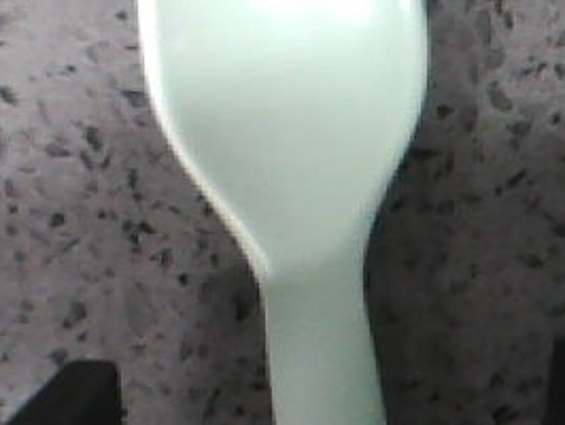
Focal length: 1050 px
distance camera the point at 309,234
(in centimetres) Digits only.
12.8
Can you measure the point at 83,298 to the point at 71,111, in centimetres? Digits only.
2.6
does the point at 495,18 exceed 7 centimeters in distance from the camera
yes
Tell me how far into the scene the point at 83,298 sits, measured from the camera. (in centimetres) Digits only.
14.5
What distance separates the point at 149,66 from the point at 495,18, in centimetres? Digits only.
4.4
